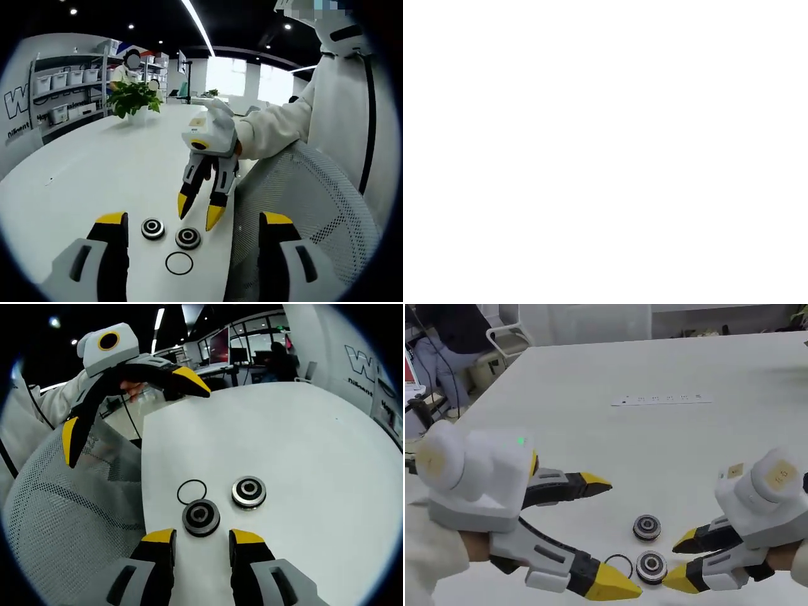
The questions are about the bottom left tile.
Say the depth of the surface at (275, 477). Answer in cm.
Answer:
17 cm.
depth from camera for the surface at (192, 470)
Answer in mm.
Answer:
218 mm.
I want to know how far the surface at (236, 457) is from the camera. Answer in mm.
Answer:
219 mm.
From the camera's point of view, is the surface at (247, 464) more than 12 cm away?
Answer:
Yes.
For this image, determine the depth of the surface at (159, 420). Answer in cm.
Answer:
42 cm.
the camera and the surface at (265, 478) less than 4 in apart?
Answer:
No.
